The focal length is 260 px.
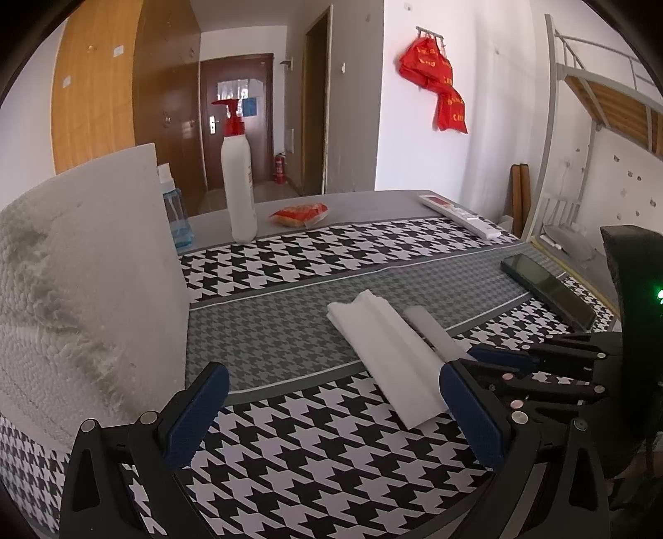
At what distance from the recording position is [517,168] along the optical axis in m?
1.57

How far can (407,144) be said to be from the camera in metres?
1.22

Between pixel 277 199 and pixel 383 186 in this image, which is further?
pixel 277 199

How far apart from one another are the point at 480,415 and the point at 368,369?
0.10 meters

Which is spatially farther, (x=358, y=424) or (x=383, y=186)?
(x=383, y=186)

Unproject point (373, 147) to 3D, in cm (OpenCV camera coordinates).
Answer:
(21.9, -77.2, 123.6)

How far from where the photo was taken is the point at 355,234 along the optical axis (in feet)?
1.16

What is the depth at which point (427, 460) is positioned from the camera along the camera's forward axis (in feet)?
0.40

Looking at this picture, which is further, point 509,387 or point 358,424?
point 358,424

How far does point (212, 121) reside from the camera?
8.679 feet

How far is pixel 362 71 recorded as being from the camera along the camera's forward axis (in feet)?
3.55

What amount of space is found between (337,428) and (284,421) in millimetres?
33

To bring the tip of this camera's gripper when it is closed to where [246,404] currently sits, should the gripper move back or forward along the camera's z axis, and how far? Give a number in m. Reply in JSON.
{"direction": "forward", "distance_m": 0.021}

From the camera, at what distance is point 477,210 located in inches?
67.56

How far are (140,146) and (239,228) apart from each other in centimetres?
20.3

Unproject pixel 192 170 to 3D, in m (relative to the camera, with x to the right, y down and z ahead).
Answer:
(-1.528, -1.278, 2.253)

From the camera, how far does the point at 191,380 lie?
16.1cm

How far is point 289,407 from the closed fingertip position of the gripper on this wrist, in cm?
5.5

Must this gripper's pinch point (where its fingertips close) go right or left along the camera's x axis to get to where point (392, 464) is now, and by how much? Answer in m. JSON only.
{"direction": "right", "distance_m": 0.035}

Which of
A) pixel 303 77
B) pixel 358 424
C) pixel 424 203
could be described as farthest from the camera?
pixel 303 77

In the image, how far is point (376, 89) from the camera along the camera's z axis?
103.3cm

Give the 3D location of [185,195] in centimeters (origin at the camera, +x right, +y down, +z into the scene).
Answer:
(-134.5, -84.8, 193.1)

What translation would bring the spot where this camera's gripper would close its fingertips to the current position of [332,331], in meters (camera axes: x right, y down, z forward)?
(0.000, 0.001, 0.079)

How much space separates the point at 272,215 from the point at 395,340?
11.00 inches

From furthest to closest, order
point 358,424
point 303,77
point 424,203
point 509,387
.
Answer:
point 303,77 → point 424,203 → point 358,424 → point 509,387

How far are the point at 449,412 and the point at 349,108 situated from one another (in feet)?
5.68

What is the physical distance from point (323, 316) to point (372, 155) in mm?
1304
